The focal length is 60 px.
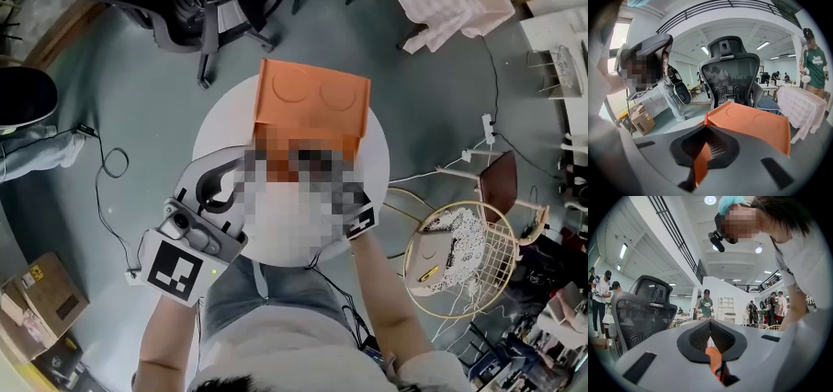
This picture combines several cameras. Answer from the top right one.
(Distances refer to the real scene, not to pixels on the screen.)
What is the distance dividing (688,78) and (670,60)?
5.971ft

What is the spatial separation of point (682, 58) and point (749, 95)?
4203 millimetres

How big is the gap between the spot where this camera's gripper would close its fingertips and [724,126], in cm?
7.9

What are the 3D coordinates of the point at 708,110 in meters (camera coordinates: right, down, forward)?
(0.018, 0.461, 2.116)

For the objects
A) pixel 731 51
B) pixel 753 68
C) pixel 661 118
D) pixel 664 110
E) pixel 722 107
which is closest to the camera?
pixel 722 107

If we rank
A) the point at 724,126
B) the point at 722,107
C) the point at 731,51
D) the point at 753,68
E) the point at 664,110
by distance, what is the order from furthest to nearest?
the point at 664,110
the point at 753,68
the point at 731,51
the point at 722,107
the point at 724,126

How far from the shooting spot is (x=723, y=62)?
39.1 cm

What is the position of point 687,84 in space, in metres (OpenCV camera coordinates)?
(-1.469, -0.957, 3.872)

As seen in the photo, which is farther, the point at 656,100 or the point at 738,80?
the point at 656,100

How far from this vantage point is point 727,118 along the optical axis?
17.8 cm

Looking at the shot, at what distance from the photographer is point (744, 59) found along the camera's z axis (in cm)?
32.9

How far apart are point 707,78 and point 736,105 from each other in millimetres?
401

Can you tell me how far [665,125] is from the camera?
1364 millimetres

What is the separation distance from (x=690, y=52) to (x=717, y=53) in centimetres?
368.6

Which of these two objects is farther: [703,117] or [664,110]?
[664,110]

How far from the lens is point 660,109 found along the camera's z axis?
1.884 meters

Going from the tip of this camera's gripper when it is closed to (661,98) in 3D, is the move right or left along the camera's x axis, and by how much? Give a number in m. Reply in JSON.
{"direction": "left", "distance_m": 1.855}

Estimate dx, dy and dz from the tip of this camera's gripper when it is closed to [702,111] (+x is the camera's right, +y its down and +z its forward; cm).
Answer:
(-21.5, 44.8, 198.9)

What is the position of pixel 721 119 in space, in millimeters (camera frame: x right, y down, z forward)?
(45, 70, 183)

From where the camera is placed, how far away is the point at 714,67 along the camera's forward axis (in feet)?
1.470

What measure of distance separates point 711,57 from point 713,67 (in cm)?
11.1

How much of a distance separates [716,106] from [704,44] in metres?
3.184

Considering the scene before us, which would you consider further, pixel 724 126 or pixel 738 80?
pixel 738 80

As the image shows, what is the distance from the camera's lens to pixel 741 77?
440 mm

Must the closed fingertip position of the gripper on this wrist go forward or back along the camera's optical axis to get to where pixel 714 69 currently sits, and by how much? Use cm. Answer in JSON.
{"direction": "forward", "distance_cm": 35.1}

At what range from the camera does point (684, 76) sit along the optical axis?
11.786ft

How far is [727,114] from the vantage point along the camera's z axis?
198 mm
